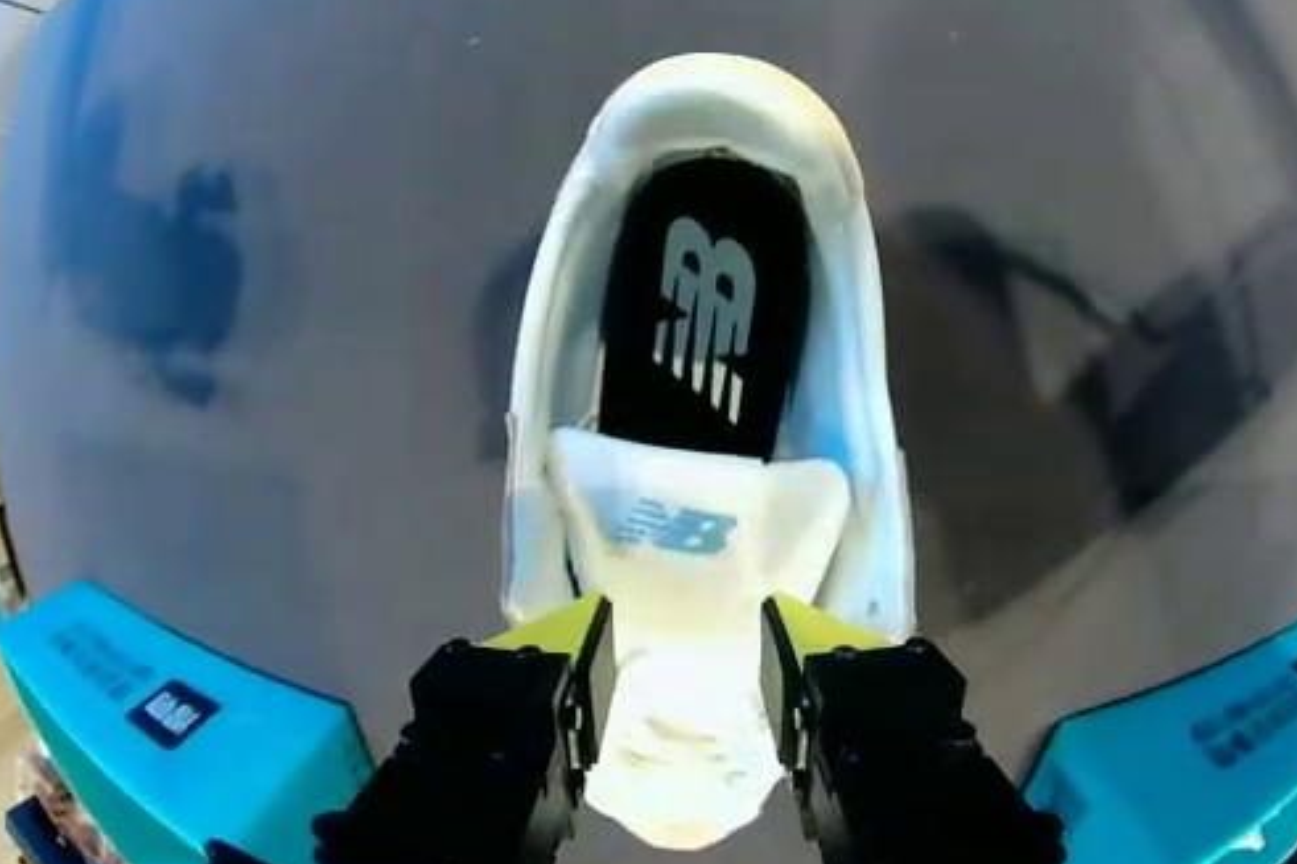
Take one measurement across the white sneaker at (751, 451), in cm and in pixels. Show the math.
True size ≈ 9.0 cm
Edge pixels: (511, 451), (896, 451)
Size in pixels = 896 - 511 = 385 px
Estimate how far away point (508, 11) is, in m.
0.194
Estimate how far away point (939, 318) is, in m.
0.205
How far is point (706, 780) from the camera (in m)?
0.158
